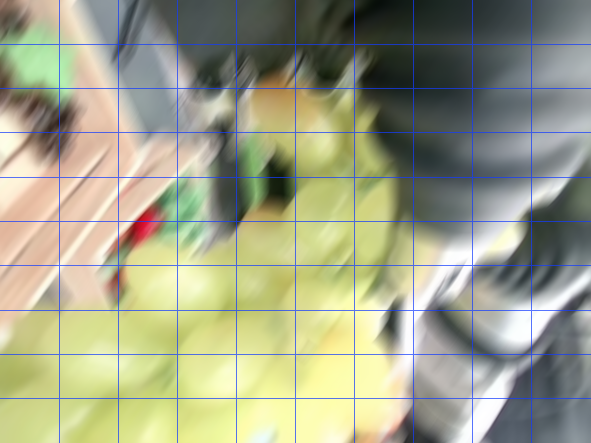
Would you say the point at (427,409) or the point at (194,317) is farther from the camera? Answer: point at (427,409)
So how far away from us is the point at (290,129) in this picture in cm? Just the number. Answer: 9.1
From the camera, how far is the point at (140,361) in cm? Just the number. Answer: 7.6
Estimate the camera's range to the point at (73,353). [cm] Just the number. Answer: 7.1
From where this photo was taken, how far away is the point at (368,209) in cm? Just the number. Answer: 8.7
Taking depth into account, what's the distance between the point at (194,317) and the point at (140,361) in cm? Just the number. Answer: 1.6
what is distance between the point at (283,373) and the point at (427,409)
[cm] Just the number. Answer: 17.8
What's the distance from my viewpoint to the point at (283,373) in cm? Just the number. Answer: 8.9
